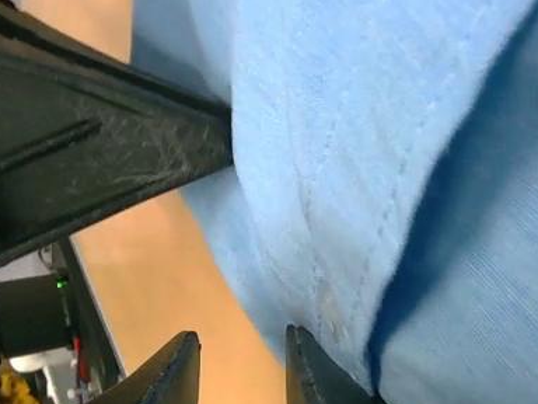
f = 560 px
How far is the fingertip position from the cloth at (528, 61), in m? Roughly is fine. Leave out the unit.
0.10

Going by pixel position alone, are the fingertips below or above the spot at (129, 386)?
above

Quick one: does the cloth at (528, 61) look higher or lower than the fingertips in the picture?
higher

